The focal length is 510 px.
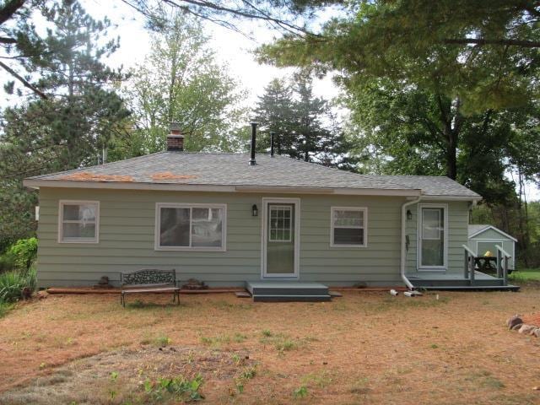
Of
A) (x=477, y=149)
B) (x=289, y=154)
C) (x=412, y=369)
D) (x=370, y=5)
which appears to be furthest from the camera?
(x=289, y=154)

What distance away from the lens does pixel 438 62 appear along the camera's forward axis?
7.90 meters

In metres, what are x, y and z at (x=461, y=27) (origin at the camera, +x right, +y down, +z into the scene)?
(2.44, -2.24, 6.49)

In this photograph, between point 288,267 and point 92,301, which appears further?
point 288,267

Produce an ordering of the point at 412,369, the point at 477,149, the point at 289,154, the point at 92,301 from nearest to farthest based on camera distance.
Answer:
the point at 412,369
the point at 92,301
the point at 477,149
the point at 289,154

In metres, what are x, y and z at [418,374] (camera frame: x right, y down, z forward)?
(1.60, 1.86, 5.49)

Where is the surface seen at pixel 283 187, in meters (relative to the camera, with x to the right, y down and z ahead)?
(0.31, -0.33, 11.45)

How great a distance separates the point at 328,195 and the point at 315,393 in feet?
25.1

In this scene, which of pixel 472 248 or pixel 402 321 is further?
pixel 472 248

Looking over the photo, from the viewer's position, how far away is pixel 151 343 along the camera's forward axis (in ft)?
21.9

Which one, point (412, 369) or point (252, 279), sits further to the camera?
point (252, 279)

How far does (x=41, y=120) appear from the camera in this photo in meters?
9.52

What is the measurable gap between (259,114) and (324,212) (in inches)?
892

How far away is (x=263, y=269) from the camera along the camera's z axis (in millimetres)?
11930

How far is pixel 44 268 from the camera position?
11289mm

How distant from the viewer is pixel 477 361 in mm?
6066

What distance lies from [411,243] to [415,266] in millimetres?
622

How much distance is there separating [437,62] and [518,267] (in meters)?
24.2

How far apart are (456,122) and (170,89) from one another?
17578mm

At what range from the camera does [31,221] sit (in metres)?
18.9

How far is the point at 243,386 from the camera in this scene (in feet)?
16.1

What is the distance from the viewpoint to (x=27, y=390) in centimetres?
466

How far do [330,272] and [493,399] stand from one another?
7499 millimetres
